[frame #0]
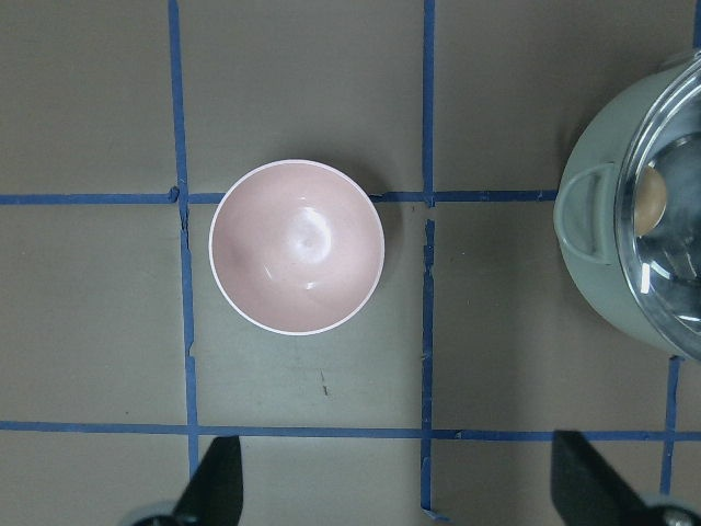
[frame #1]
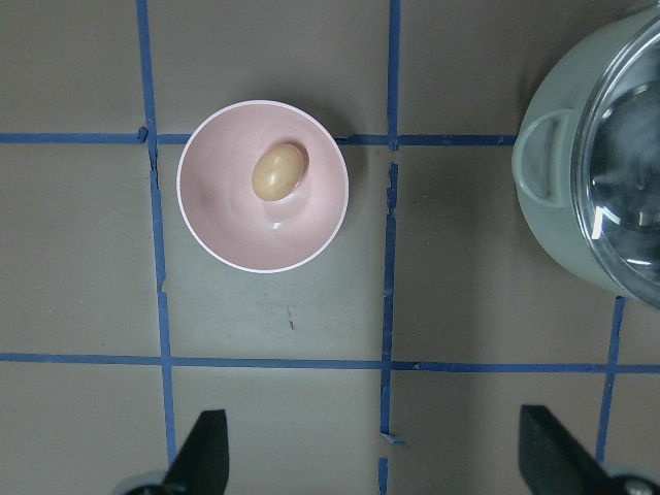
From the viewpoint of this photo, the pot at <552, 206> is 367 mm away.
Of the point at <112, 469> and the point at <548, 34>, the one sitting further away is the point at <112, 469>.
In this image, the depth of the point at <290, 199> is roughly 474 mm.
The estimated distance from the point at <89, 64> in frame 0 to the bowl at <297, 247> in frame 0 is 265 mm.
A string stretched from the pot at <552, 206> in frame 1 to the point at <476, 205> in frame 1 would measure 114 mm.
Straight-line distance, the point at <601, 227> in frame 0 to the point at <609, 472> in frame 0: 285 mm.
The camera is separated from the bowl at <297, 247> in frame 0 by 490 mm.
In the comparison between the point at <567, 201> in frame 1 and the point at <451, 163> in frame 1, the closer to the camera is the point at <567, 201> in frame 1.
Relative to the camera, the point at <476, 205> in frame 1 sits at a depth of 478 mm.
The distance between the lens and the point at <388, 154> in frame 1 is 471 mm.
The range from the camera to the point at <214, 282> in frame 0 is 504 mm.
